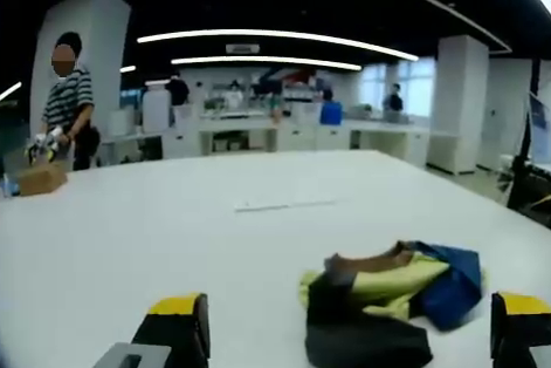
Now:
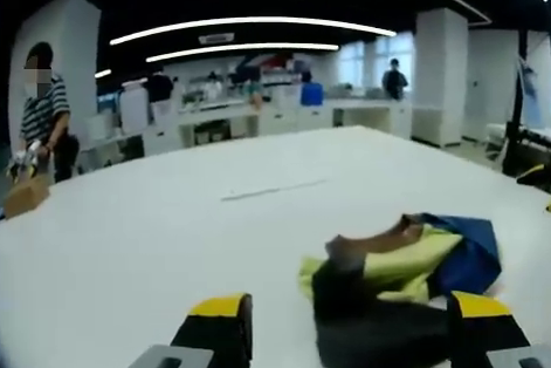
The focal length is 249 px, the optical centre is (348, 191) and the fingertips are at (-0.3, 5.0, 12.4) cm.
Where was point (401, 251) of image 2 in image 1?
[390, 272]
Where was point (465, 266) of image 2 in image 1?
[447, 291]
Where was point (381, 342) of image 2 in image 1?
[366, 350]
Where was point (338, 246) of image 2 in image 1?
[335, 263]
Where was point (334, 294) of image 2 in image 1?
[326, 304]
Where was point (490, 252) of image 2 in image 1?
[473, 281]
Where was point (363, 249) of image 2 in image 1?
[356, 267]
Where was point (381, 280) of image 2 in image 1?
[368, 296]
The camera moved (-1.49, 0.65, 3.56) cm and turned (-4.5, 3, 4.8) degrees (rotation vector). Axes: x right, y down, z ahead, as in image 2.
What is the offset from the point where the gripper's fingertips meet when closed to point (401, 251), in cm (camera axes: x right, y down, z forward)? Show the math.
Same point in image 1: (390, 272)
Lens distortion: small
With the camera's turn undone = (390, 272) rotated by (4.5, -3, -4.8) degrees = (382, 247)
Disparity in x = 382 − 401 = -19 px
Pixels from centre = 382 − 348 = 34 px
Depth = (focal length × move right − pixels from centre × move ahead) / disparity = (249 × (-1.49) − 34 × 3.56) / (-19) = (-371.01 − 121.04) / (-19) = -492.05 / (-19) = 25.9 cm
Right of the camera ≈ 5.8 cm
Down from the camera ≈ 6.4 cm
Offset = (right, down, depth) − fingertips = (5.8, 6.4, 25.9) − (-0.3, 5.0, 12.4) = (6.1, 1.4, 13.5) cm
Is that point where the fingertips would close? no
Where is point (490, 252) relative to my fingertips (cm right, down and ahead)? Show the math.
Same point in image 1: (473, 281)
Lens distortion: large, but it mostly cancels out here
With the camera's turn undone = (473, 281) rotated by (4.5, -3, -4.8) degrees = (460, 248)
Disparity in x = 460 − 490 = -30 px
Pixels from centre = 460 − 348 = 112 px
Depth = (focal length × move right − pixels from centre × move ahead) / disparity = (249 × (-1.49) − 112 × 3.56) / (-30) = (-371.01 − 398.72) / (-30) = -769.73 / (-30) = 25.7 cm
Right of the camera ≈ 17.1 cm
Down from the camera ≈ 7.3 cm
Offset = (right, down, depth) − fingertips = (17.1, 7.3, 25.7) − (-0.3, 5.0, 12.4) = (17.4, 2.3, 13.3) cm
Is that point where the fingertips would close? no
